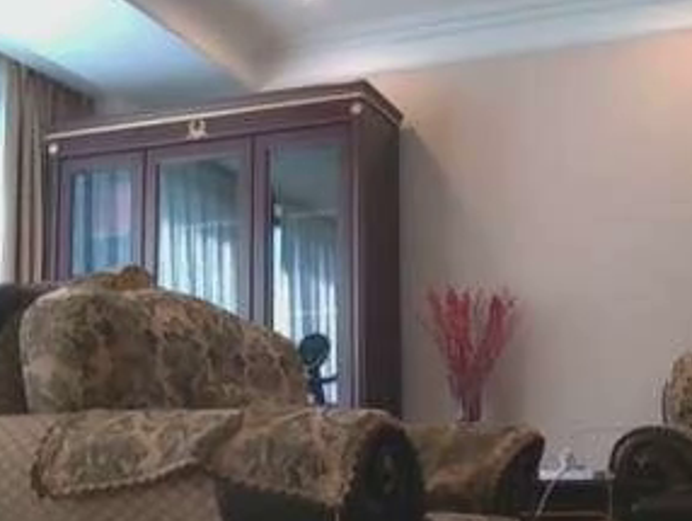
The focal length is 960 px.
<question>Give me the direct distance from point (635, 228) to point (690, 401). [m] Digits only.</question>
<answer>0.764</answer>
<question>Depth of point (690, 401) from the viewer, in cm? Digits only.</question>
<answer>306.7</answer>
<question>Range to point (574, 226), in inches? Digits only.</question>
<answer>143.5</answer>
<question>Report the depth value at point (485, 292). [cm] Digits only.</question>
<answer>373.9</answer>
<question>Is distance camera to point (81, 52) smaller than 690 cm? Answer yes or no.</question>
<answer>Yes.</answer>
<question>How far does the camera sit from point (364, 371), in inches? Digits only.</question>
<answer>138.3</answer>
